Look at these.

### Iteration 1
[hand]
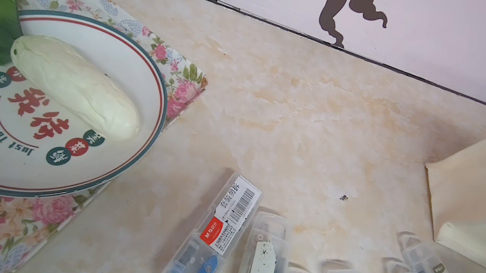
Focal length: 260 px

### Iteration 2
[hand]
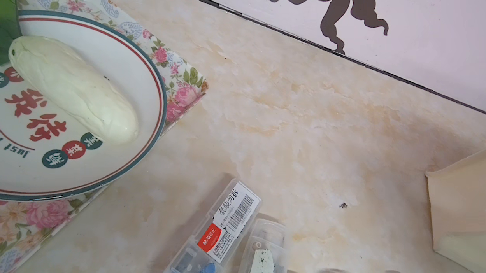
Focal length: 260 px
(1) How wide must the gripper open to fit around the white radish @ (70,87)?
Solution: Approx. 4.3 cm
